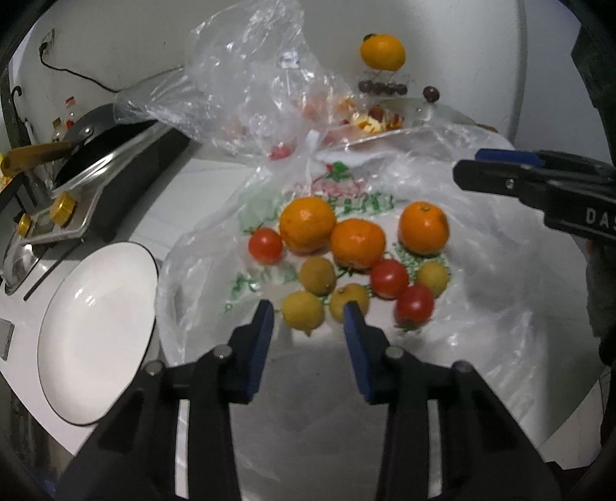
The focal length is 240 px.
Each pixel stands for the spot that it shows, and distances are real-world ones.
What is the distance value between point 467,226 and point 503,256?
0.047 meters

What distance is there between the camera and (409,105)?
0.295 metres

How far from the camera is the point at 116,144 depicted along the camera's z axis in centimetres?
25.7

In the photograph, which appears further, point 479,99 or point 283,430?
point 479,99

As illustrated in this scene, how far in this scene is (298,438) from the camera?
0.099 m

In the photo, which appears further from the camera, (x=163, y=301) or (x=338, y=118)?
(x=338, y=118)

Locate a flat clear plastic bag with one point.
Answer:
[481, 308]

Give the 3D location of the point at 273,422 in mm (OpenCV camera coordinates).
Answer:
(-19, 97, 106)

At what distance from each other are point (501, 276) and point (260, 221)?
221 mm

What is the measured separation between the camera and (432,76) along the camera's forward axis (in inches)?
17.44

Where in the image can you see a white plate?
(96,332)

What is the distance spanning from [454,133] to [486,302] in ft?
0.544

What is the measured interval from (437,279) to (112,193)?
0.342 meters

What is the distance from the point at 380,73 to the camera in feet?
1.250

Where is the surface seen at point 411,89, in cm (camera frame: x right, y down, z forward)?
(28.4, -42.9, 48.2)

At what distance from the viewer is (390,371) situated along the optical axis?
6.9cm

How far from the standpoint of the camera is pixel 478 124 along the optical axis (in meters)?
0.285

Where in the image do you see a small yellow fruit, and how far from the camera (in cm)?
(303, 310), 13.6 cm

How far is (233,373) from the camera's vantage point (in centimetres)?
6.8

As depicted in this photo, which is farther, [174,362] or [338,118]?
[338,118]
